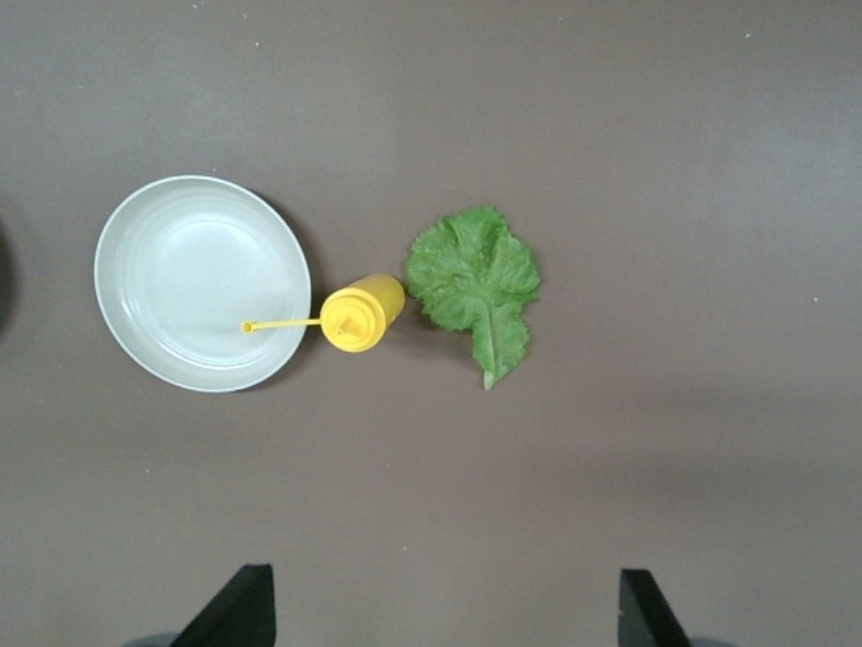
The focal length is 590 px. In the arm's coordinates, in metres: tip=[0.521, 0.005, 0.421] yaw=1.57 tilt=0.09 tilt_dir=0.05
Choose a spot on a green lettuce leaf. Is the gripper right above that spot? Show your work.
Green lettuce leaf: pixel (472, 274)
Going straight down, the gripper lands at: (473, 343)
Gap right in the picture ≈ 0.001 m
Gap up in the picture ≈ 0.065 m
Picture right, in the arm's axes = (cos(yaw), sin(yaw)) = (cos(1.57), sin(1.57)) = (0.001, 1.000)
Picture up, in the arm's axes = (-sin(yaw), cos(yaw)) = (-1.000, 0.001)
Move = gap right * picture right + gap up * picture up = 0.001 * (0.001, 1.000) + 0.065 * (-1.000, 0.001) = (-0.065, 0.001) m
Target = tip + move = (0.521, 0.005) + (-0.065, 0.001) = (0.456, 0.006) m
Length of the move = sqrt((-0.065)^2 + 0.001^2) = 0.065 m
Lined up (within 0.02 m)? 0.065 >= 0.02, so no
